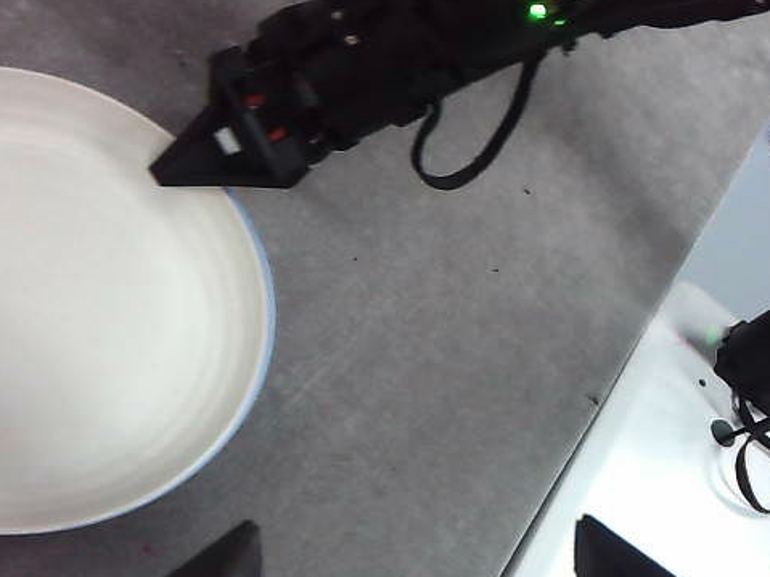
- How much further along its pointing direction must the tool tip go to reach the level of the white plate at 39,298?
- 20.5 cm
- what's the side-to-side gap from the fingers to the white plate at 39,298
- 16.7 cm left
